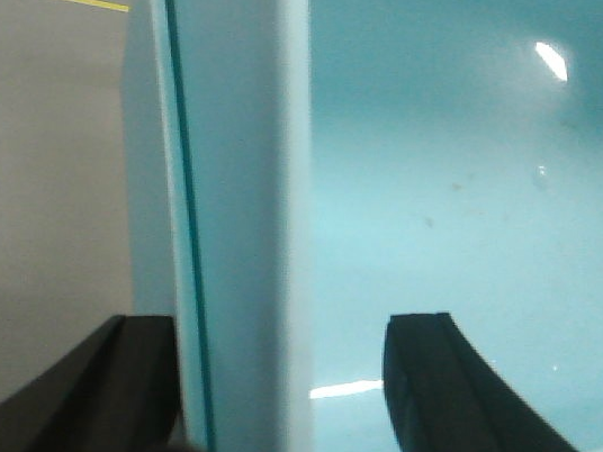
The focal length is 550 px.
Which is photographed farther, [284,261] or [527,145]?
[527,145]

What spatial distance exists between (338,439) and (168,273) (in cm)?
12.5

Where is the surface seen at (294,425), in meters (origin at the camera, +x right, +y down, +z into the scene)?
(-0.001, 0.027, 0.077)

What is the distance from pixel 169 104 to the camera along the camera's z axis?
11.7 cm

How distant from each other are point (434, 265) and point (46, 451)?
0.165 metres

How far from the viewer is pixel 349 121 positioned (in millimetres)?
217

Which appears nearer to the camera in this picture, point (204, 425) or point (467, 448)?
point (467, 448)

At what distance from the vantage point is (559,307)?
24.4 centimetres

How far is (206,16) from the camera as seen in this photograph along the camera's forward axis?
10.0cm

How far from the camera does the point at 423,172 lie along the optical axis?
21.8 cm

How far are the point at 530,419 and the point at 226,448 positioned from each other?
1.91 inches

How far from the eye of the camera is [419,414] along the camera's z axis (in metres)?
0.082

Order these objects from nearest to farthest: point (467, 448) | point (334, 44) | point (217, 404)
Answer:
point (467, 448) → point (217, 404) → point (334, 44)

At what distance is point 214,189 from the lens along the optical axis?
102 millimetres

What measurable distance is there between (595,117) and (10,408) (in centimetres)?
26.5

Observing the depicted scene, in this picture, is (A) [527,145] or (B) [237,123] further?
(A) [527,145]

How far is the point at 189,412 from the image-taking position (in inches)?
3.93

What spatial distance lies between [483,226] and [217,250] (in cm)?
15.1

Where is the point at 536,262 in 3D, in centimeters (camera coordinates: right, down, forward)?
(9.6, 1.5, 23.5)

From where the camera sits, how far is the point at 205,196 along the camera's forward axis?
0.107m

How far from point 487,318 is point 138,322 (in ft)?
0.521

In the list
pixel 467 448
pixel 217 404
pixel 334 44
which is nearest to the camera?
pixel 467 448

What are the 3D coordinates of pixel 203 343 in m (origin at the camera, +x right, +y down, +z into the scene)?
(-0.018, 0.022, 0.104)
